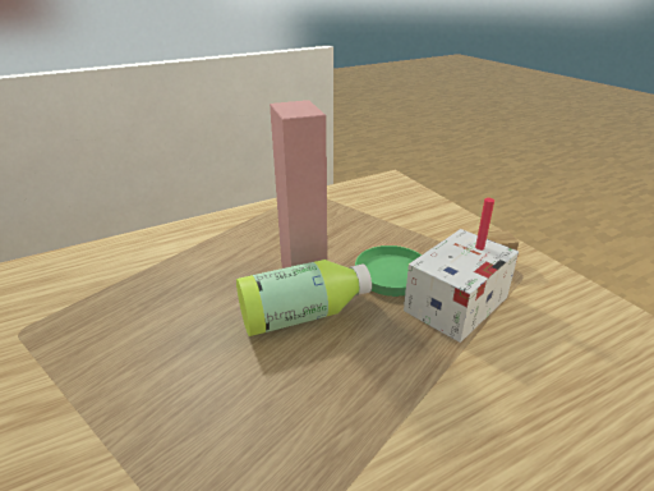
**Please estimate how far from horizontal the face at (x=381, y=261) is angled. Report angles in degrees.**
~2°

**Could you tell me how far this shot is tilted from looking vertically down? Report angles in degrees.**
~58°

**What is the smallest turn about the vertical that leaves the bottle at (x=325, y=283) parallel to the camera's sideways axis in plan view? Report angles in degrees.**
~21°

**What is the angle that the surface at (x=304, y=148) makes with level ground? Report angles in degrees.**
~90°

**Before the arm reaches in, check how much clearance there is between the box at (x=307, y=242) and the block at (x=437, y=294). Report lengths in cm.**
~9 cm

